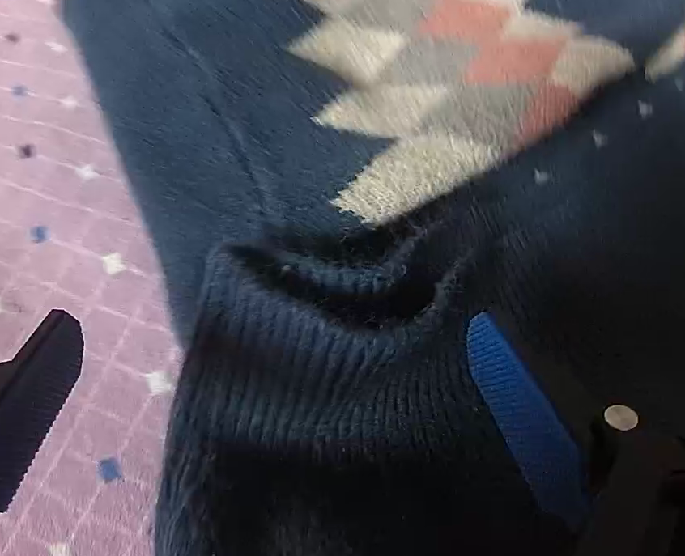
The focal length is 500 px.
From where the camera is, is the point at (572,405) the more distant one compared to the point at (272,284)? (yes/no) no
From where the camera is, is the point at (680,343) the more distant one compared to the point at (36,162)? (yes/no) no
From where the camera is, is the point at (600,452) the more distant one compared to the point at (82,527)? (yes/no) no
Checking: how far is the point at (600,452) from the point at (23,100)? ~266 millimetres
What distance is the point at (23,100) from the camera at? ~202 millimetres
